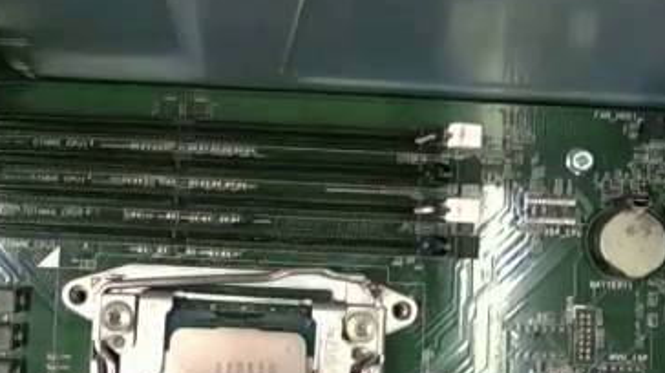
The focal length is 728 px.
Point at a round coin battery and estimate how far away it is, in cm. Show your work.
Pixel: (627, 238)
Edges: (629, 205), (629, 278)
Span in pixels = 278 - 205 = 73 px
Physical span: about 2.1 cm
Distance from the camera = focal length * physical span / span in pixels = 728 * 2.1 / 73 = 20.9 cm
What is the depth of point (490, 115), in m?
0.216
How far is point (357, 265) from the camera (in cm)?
21.2
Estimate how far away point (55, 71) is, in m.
0.216
